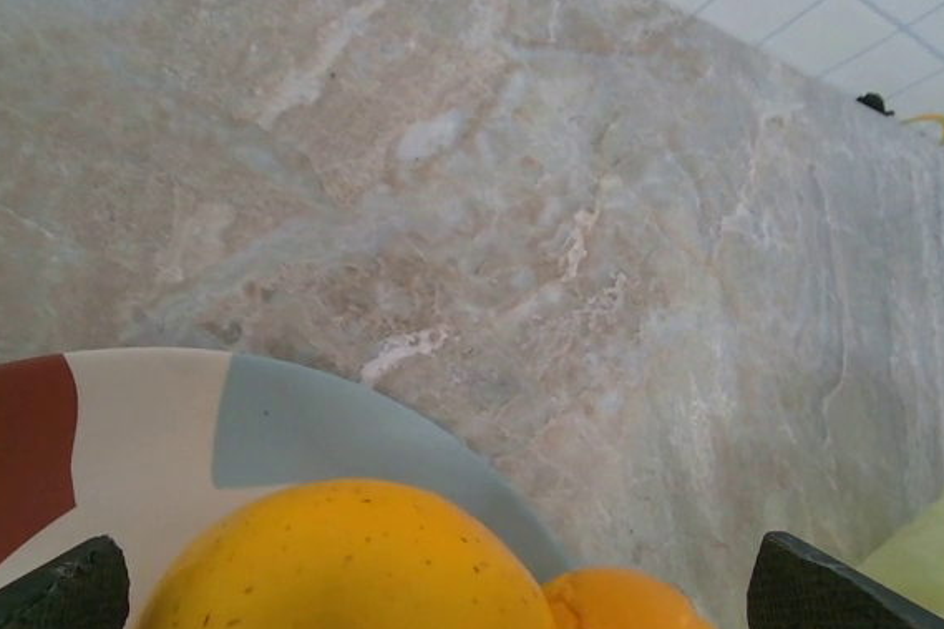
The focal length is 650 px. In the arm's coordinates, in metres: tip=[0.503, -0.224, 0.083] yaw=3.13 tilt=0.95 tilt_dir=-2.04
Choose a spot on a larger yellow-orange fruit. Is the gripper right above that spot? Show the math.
Larger yellow-orange fruit: pixel (340, 618)
Going straight down, the gripper lands at: (438, 570)
Gap right in the image ≈ -0.015 m
Gap up in the image ≈ -0.006 m
Image right, in the arm's axes = (cos(yaw), sin(yaw)) = (cos(3.13), sin(3.13)) = (-1.000, 0.012)
Image up, in the arm's axes = (-sin(yaw), cos(yaw)) = (-0.012, -1.000)
Move = gap right × image right + gap up × image up = -0.015 × (-1.000, 0.012) + (-0.006) × (-0.012, -1.000) = (0.015, 0.006) m
New position = tip + move = (0.503, -0.224) + (0.015, 0.006) = (0.518, -0.218) m
Length of the move = √(0.015² + 0.006²) = 0.016 m
Lined up (within 0.02 m)? 0.016 < 0.02, so yes
